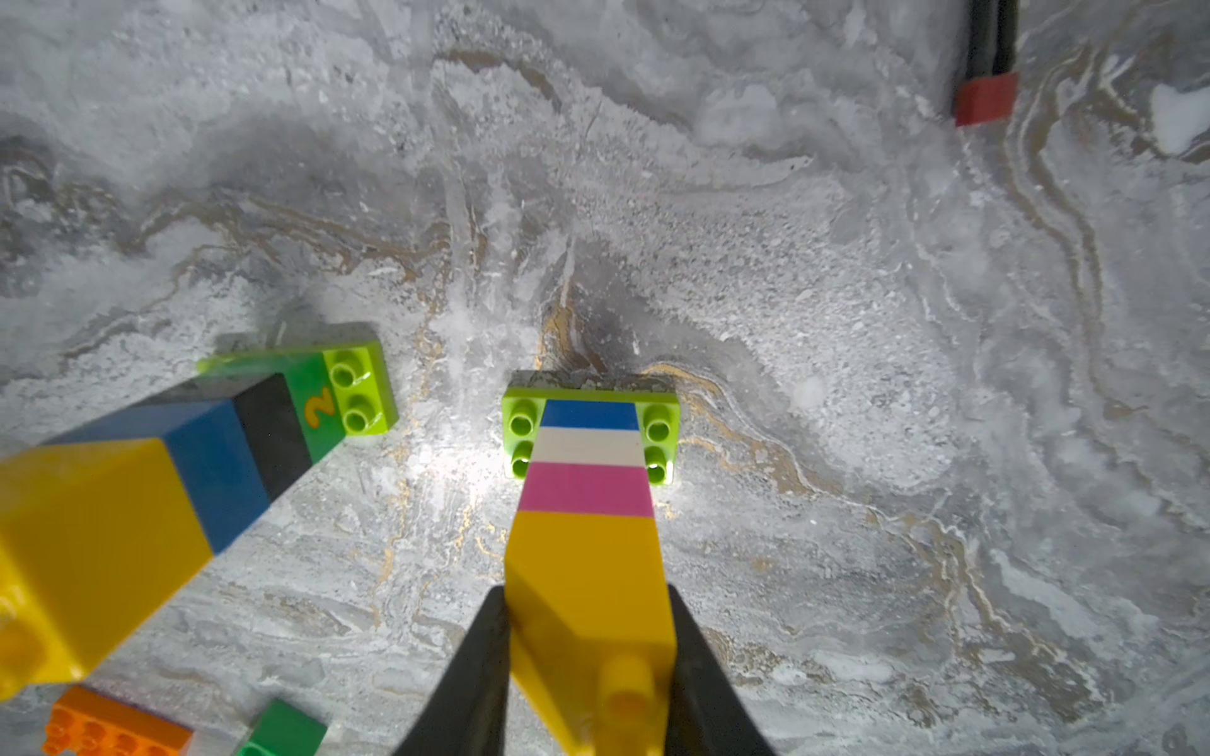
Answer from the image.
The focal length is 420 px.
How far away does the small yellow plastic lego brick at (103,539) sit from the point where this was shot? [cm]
8.1 centimeters

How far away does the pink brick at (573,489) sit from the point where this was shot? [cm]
10.4 centimeters

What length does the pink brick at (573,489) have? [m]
0.031 meters

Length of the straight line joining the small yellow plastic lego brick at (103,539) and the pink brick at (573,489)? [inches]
3.7 inches

